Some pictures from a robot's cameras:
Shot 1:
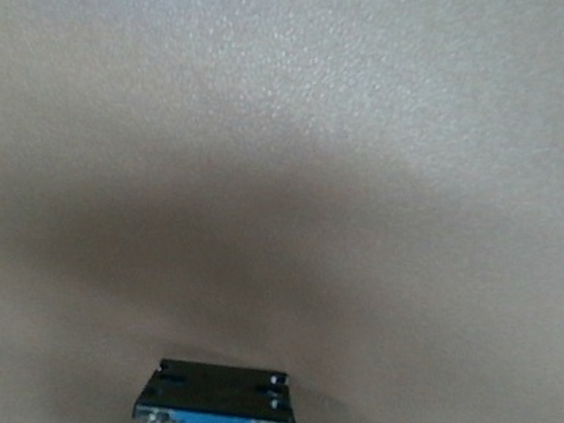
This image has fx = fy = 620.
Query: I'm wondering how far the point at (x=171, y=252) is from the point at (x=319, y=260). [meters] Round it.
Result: 0.04 m
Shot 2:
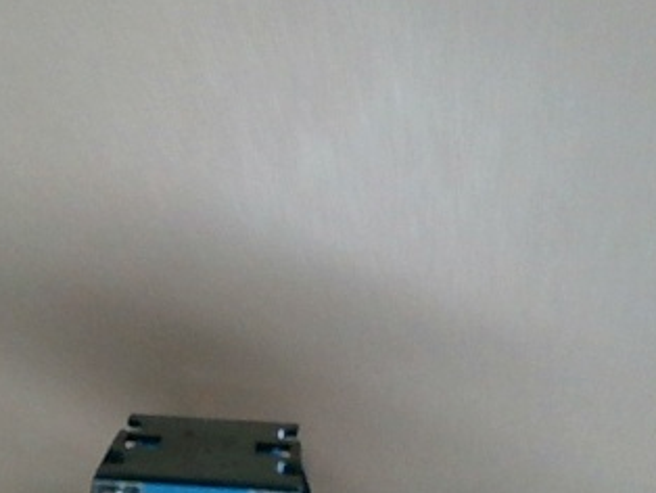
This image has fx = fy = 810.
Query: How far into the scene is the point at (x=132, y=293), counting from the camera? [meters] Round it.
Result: 0.23 m
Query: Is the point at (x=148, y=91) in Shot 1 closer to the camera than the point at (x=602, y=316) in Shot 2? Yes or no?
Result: Yes
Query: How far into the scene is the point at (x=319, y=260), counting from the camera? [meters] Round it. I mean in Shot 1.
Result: 0.15 m
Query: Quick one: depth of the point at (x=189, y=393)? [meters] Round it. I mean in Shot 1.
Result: 0.13 m
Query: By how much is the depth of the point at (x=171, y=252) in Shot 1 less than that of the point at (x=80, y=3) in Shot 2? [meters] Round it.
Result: 0.08 m
